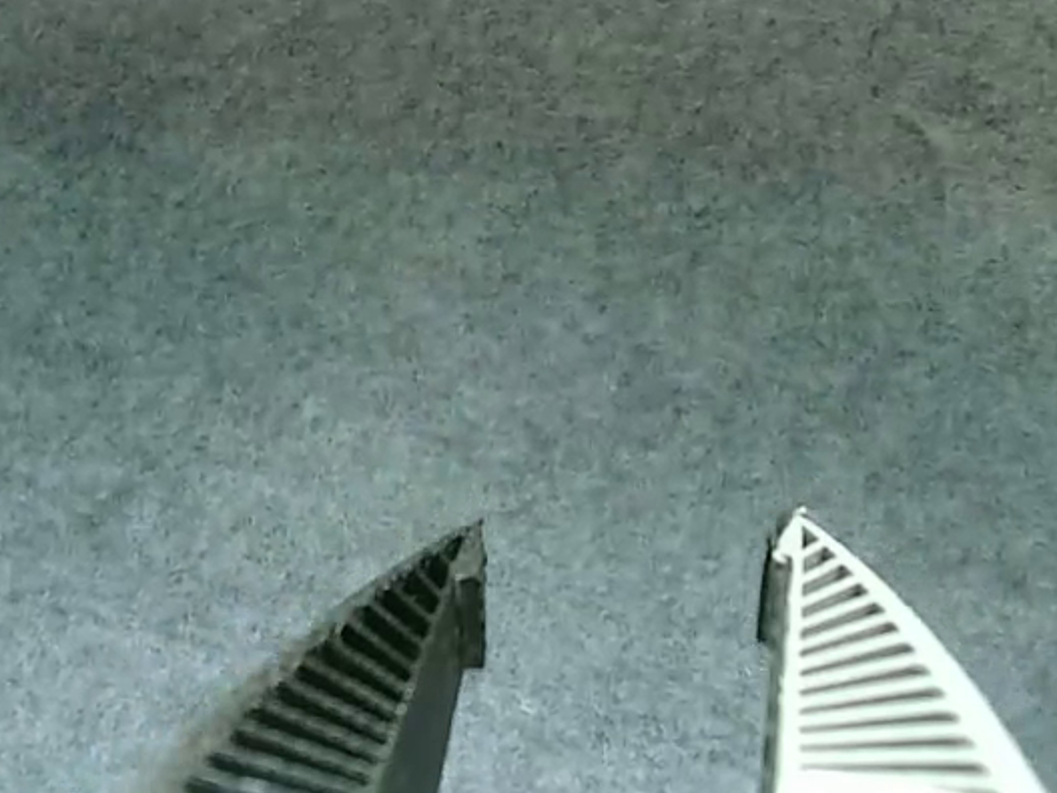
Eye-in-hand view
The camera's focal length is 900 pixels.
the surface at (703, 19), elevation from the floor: 0.0 inches
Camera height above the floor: 11.4 inches
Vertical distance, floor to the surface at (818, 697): 7.5 inches
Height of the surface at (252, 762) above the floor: 7.9 inches
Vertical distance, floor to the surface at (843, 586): 6.8 inches
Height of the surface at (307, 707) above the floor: 7.6 inches
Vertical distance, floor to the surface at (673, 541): 0.0 inches
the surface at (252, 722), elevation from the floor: 7.7 inches
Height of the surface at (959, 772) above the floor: 7.8 inches
